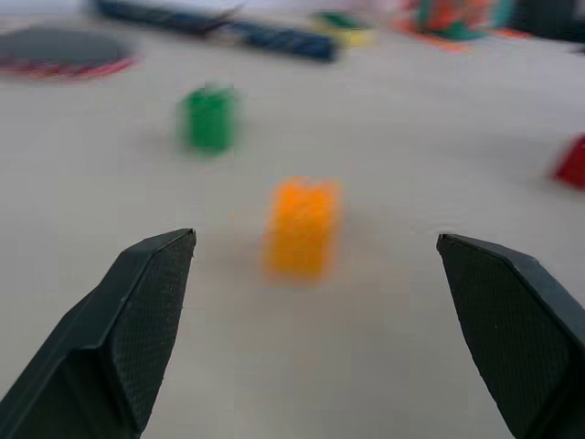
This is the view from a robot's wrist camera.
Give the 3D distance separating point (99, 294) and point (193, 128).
~21.2 cm
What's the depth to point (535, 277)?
I'd say 6.9 cm.
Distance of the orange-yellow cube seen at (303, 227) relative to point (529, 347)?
About 10.9 cm.
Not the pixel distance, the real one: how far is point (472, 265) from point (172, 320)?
I get 7.2 cm.
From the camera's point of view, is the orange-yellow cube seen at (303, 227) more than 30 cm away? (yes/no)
no
